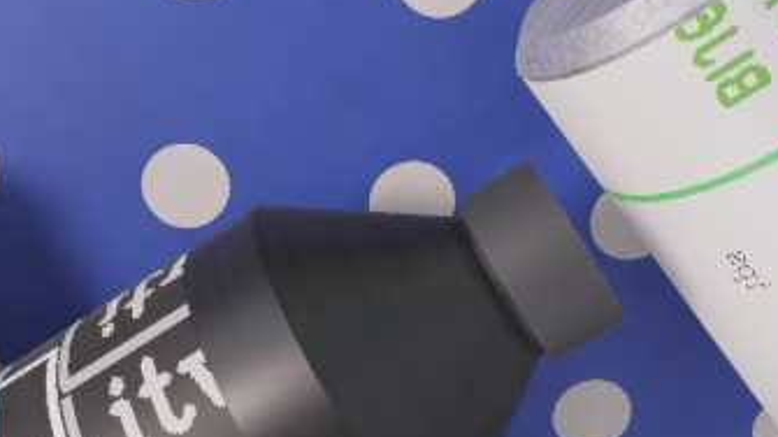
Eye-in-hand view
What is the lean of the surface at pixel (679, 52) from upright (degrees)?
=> approx. 67°
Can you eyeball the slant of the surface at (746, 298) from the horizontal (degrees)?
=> approx. 50°
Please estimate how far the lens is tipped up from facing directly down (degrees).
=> approx. 19°
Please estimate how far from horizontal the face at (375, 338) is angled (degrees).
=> approx. 46°
